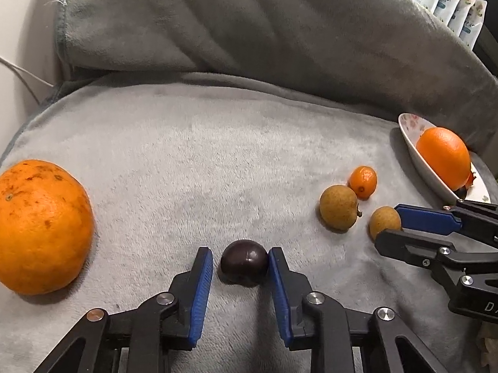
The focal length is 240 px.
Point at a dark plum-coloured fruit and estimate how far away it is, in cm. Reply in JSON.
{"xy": [244, 262], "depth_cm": 11.0}
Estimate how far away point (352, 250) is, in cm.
14.1
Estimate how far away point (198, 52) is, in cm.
22.2
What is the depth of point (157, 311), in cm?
7.0
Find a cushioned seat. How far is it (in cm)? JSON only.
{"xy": [176, 153], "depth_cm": 16.8}
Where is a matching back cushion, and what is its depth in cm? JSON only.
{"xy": [245, 8], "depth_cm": 18.1}
